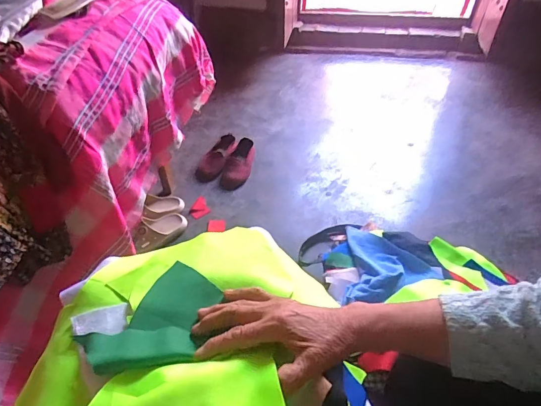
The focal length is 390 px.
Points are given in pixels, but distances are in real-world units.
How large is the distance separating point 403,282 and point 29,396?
2.494 ft

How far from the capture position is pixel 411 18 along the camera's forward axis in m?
2.42

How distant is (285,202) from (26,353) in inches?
33.27

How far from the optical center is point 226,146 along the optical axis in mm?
1500

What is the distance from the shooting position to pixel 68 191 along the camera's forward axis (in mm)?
627

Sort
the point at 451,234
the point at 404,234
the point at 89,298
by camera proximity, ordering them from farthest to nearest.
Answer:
the point at 451,234 > the point at 404,234 > the point at 89,298

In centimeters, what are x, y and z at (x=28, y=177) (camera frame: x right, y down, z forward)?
(-37.7, -3.9, 57.4)

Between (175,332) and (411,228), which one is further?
(411,228)

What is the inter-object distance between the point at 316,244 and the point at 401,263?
0.25 m

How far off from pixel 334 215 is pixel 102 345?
3.115 ft

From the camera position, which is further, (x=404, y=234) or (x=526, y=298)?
(x=404, y=234)

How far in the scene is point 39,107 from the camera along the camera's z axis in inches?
22.92

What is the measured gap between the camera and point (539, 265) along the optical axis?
1.09 meters

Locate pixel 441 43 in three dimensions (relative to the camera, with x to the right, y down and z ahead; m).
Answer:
(0.939, -0.880, 2.241)

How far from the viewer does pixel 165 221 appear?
1.14m

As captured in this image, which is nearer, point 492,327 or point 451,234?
point 492,327

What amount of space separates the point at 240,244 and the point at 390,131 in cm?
121.6

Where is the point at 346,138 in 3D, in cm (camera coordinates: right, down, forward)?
(30.9, -26.6, 163.0)

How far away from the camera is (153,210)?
46.14 inches

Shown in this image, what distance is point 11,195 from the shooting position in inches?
22.15

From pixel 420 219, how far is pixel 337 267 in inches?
15.31

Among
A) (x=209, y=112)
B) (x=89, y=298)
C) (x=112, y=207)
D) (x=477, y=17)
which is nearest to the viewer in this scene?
(x=89, y=298)

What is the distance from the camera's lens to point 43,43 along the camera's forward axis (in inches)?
25.20
